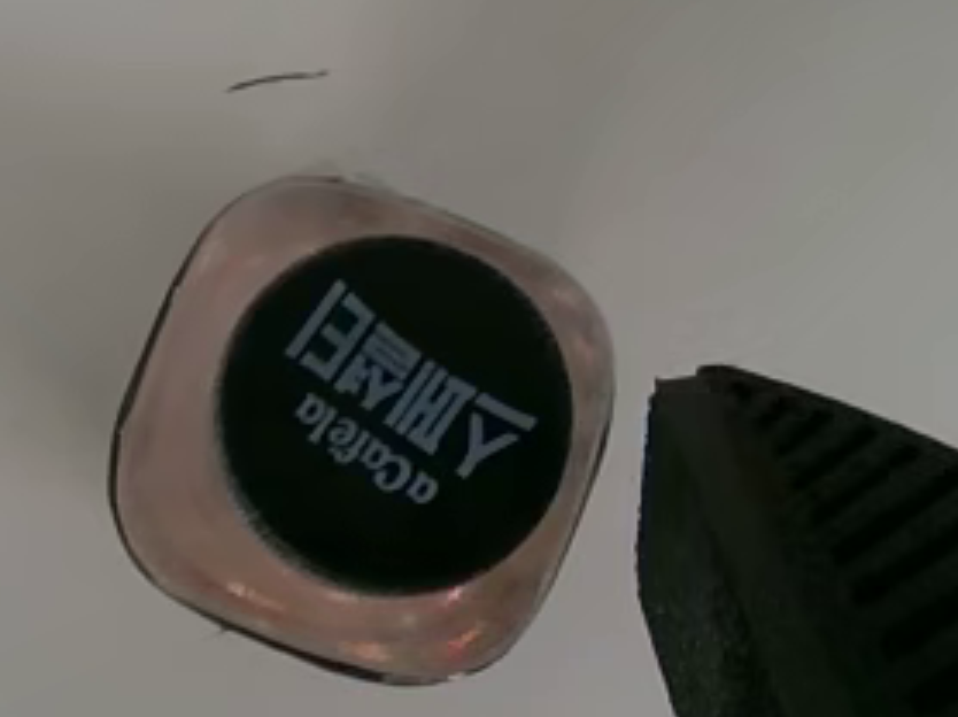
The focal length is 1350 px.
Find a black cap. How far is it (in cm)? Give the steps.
Location: (394, 405)
Opposite edges: (218, 415), (570, 415)
Size in pixels = 570 − 218 = 352 px
Physical size ≈ 3.9 cm
Distance from the camera = focal length × physical size ÷ size in pixels = 1350 × 3.9 ÷ 352 = 15.0 cm
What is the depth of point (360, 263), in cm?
15.1
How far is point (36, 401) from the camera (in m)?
0.306
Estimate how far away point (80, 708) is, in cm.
29.9
